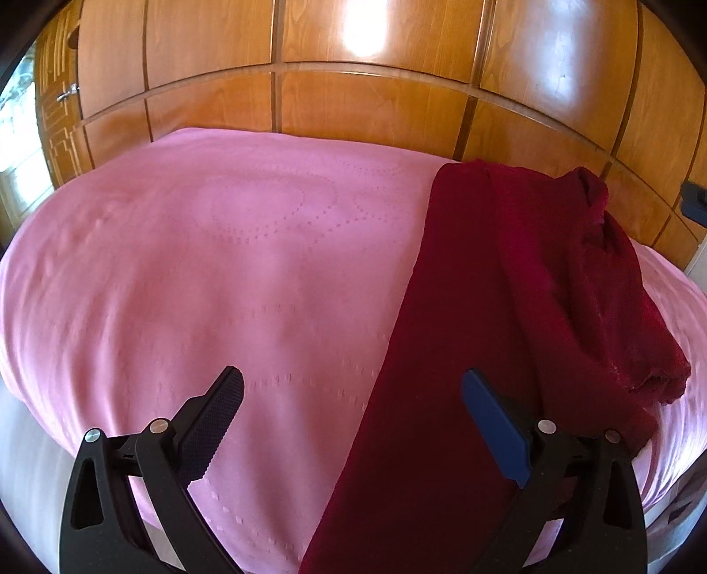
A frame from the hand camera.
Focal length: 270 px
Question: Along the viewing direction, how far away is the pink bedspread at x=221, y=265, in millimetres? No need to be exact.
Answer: 184 mm

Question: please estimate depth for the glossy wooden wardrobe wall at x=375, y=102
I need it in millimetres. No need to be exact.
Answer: 426 mm

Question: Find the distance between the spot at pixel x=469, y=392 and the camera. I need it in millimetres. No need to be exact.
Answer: 102 mm

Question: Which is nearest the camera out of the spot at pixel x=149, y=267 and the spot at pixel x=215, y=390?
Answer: The spot at pixel x=215, y=390

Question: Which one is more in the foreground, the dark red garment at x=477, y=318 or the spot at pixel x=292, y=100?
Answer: The dark red garment at x=477, y=318

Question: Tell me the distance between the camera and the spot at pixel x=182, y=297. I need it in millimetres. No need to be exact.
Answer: 161 mm

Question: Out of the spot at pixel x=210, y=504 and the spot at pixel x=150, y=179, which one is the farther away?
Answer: The spot at pixel x=150, y=179

